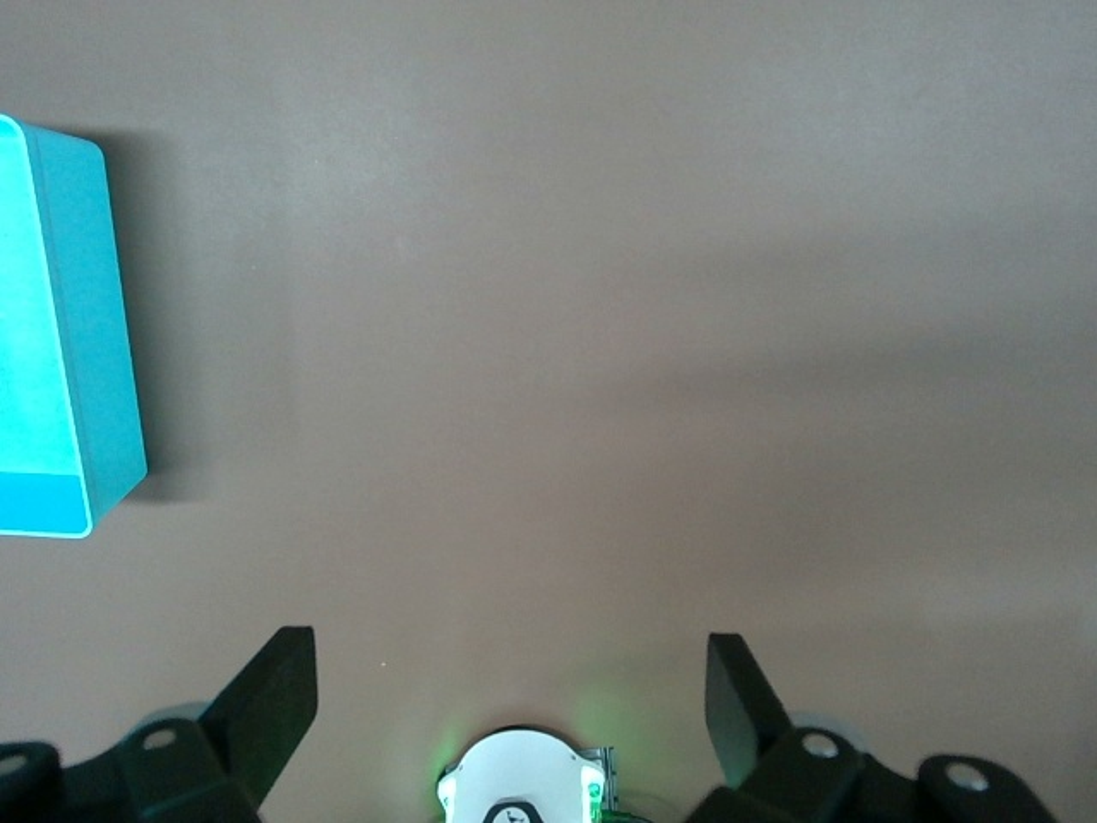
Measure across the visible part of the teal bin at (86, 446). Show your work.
Actual size ≈ 31.9 cm
Edges: (73, 138), (73, 537)
Size in the image = 537 - 138 = 399 px
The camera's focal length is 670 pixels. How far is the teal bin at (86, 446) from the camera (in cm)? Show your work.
Distance from the camera = focal length · actual size / size in the image = 670 · 31.9 / 399 = 53.6 cm
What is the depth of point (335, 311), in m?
0.591
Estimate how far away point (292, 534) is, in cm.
65.9
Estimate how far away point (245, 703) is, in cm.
11.7
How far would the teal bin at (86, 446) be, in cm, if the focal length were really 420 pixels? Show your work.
Distance from the camera = focal length · actual size / size in the image = 420 · 31.9 / 399 = 33.6 cm
